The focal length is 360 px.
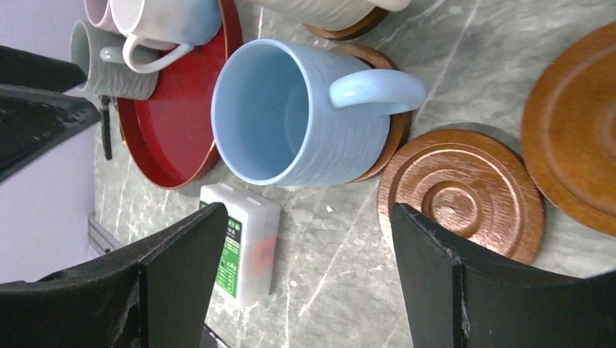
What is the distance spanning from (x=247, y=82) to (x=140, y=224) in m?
0.451

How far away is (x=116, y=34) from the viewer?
0.454 metres

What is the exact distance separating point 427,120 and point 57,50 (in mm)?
723

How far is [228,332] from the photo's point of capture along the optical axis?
1.477 ft

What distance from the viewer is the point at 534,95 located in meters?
0.189

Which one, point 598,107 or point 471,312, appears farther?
point 598,107

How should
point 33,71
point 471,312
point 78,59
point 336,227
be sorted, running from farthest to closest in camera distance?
1. point 78,59
2. point 336,227
3. point 33,71
4. point 471,312

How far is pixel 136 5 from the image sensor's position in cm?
37.9

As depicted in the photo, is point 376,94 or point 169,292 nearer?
point 169,292

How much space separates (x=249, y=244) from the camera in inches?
13.36

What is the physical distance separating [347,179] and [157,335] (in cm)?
19.2

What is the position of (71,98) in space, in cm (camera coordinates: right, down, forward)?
(-12.2, -3.9, 18.5)

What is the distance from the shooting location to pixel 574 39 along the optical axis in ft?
0.600

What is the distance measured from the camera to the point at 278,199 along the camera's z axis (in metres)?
0.361

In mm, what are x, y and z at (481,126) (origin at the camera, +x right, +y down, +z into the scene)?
(111, -30, 221)

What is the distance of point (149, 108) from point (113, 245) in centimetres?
32.1

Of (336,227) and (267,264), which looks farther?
(267,264)

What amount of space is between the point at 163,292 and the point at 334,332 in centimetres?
26.6

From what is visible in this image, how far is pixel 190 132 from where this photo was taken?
45.9cm

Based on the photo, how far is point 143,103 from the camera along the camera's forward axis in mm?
549

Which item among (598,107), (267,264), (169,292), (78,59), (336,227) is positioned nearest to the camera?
(169,292)

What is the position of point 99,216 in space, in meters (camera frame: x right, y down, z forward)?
(-0.430, 0.087, 0.748)

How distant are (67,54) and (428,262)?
80.5 centimetres
